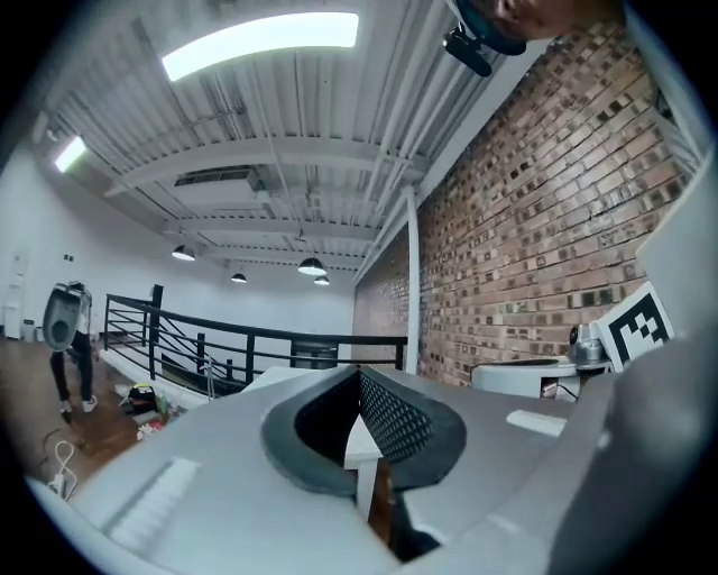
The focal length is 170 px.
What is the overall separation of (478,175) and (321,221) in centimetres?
306.6

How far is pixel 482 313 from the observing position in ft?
2.814

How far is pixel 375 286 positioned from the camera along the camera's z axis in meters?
3.570

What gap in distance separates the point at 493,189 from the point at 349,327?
5778 mm

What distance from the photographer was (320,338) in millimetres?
1511

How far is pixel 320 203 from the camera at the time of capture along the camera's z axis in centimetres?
273.1

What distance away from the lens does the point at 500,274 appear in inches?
29.57

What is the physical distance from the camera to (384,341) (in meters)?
1.551

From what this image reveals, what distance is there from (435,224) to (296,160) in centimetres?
158.2

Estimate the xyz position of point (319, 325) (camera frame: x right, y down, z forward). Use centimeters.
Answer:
(-140.9, 147.5, 585.7)

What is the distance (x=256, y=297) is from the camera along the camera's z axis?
5486 mm

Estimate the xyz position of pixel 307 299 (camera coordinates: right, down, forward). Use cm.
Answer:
(-179.4, 54.8, 583.1)

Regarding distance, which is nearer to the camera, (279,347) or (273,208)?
(273,208)

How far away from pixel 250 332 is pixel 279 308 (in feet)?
15.040

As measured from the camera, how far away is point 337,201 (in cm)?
274.3

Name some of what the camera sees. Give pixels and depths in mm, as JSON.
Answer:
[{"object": "black railing", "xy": [272, 334], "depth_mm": 1425}]

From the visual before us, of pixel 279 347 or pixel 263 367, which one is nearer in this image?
pixel 263 367

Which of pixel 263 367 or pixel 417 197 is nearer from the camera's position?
pixel 417 197
